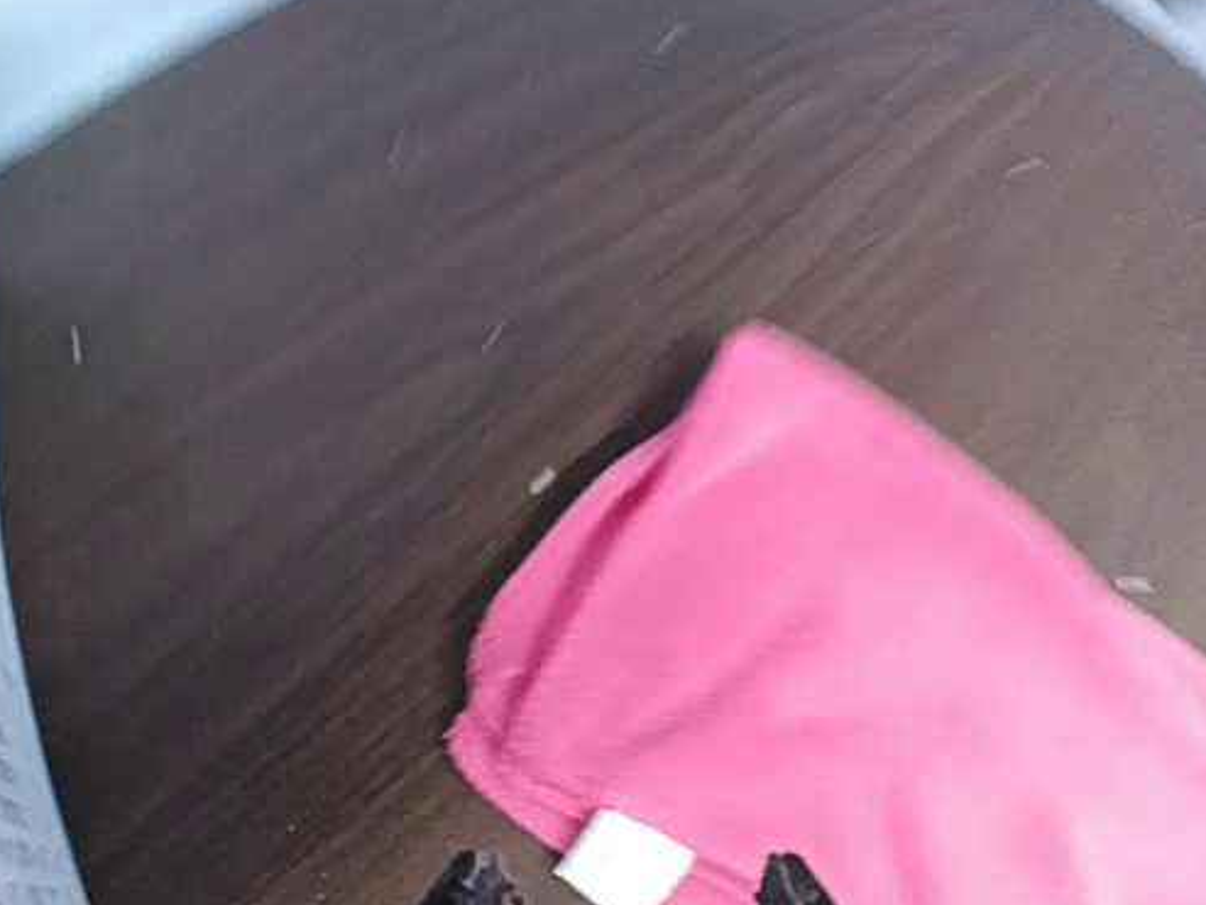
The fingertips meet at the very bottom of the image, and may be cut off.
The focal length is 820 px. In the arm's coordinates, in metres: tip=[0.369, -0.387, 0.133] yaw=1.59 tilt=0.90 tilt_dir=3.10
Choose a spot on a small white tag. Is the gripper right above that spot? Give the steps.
Small white tag: at (625, 864)
Where the gripper would land: (589, 875)
Offset right in the image: about 0.008 m
Offset up in the image: about 0.003 m
Image right, in the arm's axes = (cos(yaw), sin(yaw)) = (cos(1.59), sin(1.59)) = (-0.019, 1.000)
Image up, in the arm's axes = (-sin(yaw), cos(yaw)) = (-1.000, -0.019)
Move = offset right * image right + offset up * image up = 0.008 * (-0.019, 1.000) + 0.003 * (-1.000, -0.019) = (-0.003, 0.008) m
Target = tip + move = (0.369, -0.387) + (-0.003, 0.008) = (0.366, -0.379) m
Length of the move = sqrt((-0.003)^2 + 0.008^2) = 0.009 m
Lined up (within 0.02 m)? 0.009 < 0.02, so yes
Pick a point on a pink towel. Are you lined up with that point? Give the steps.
Pink towel: at (798, 637)
Where the gripper would land: (589, 875)
Offset right in the image: about 0.054 m
Offset up in the image: about 0.063 m
Image right, in the arm's axes = (cos(yaw), sin(yaw)) = (cos(1.59), sin(1.59)) = (-0.019, 1.000)
Image up, in the arm's axes = (-sin(yaw), cos(yaw)) = (-1.000, -0.019)
Move = offset right * image right + offset up * image up = 0.054 * (-0.019, 1.000) + 0.063 * (-1.000, -0.019) = (-0.064, 0.053) m
Target = tip + move = (0.369, -0.387) + (-0.064, 0.053) = (0.305, -0.334) m
Length of the move = sqrt((-0.064)^2 + 0.053^2) = 0.083 m
Lined up (within 0.02 m)? 0.083 >= 0.02, so no
